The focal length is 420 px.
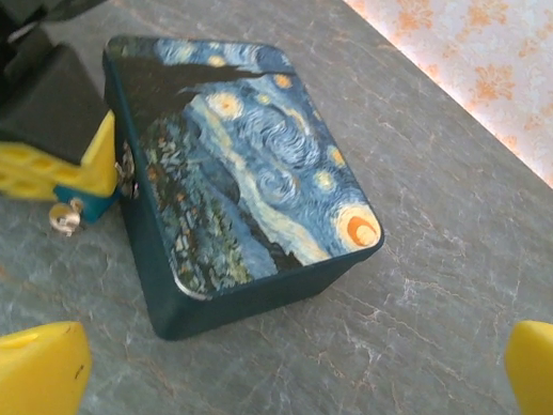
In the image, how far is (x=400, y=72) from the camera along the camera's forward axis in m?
0.52

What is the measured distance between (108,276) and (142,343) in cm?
4.5

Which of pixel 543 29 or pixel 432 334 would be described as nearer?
pixel 432 334

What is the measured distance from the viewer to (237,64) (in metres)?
0.28

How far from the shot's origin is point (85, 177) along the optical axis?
19.4cm

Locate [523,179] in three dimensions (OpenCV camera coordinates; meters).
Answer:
(0.302, -0.034, 0.491)

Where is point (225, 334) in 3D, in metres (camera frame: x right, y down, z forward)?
(-0.031, 0.077, 0.260)

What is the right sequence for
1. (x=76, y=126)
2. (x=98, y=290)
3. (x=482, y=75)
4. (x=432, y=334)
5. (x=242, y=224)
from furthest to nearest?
(x=482, y=75)
(x=432, y=334)
(x=98, y=290)
(x=242, y=224)
(x=76, y=126)

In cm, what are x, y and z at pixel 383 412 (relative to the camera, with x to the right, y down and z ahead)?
(6.9, 13.1, 27.1)

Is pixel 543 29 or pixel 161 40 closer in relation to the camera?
pixel 161 40

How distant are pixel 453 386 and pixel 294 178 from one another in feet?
0.64

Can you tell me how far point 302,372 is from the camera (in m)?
0.27

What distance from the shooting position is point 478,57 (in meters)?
0.52

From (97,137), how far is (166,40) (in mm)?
107

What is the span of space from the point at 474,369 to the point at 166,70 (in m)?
0.31

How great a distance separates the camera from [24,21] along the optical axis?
0.14 m

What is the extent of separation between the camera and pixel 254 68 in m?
0.28

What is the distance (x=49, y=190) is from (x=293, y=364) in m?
0.17

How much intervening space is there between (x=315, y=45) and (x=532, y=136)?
12.14 inches

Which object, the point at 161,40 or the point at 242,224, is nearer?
the point at 242,224

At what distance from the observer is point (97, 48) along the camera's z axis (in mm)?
343

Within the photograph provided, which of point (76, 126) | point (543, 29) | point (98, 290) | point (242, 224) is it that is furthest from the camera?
point (543, 29)

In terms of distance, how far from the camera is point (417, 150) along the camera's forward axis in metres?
0.44
